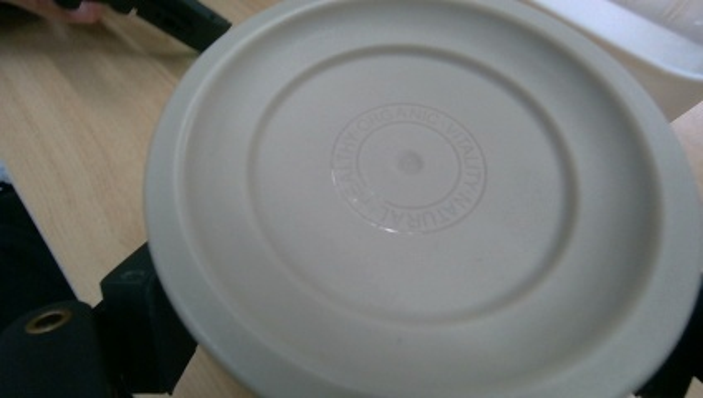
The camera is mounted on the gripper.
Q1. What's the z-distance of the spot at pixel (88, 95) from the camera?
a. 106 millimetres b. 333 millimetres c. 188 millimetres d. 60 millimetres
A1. c

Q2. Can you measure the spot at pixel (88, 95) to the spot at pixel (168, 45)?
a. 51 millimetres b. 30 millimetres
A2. a

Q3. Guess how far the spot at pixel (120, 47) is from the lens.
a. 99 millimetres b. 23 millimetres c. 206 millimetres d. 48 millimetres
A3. c

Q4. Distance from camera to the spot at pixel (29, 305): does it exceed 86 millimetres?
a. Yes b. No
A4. a

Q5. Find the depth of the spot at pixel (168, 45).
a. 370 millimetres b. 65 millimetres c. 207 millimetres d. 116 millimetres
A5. c

